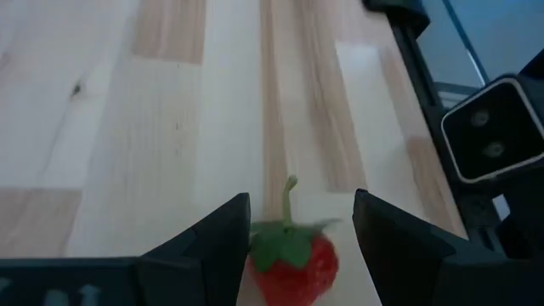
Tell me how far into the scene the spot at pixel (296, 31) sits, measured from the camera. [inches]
7.4 inches
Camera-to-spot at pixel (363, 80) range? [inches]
7.2 inches
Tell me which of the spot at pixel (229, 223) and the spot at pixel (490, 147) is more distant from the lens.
The spot at pixel (490, 147)
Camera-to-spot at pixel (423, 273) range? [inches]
2.5 inches
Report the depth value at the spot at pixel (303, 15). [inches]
7.9 inches
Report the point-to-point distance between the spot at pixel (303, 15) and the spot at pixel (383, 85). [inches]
3.0 inches
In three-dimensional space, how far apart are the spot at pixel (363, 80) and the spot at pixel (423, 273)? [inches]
5.7 inches
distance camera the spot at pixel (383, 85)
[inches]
7.3 inches
